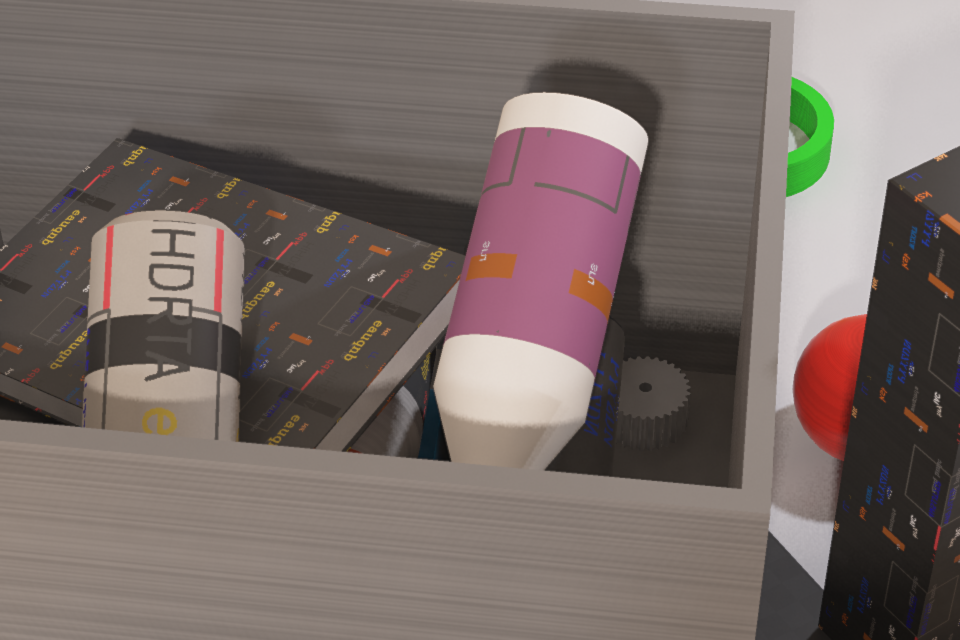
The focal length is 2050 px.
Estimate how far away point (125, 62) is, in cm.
96.6
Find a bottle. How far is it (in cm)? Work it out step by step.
Position in the image: (538, 280)
Edges: (463, 266), (611, 301)
Size in pixels = √((611 - 463)² + (301 - 266)²) = 152 px
True size ≈ 5.9 cm
Depth = focal length · true size / size in pixels = 2050 · 5.9 / 152 = 79.6 cm
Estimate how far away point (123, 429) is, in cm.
77.0
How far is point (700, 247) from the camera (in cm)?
99.3
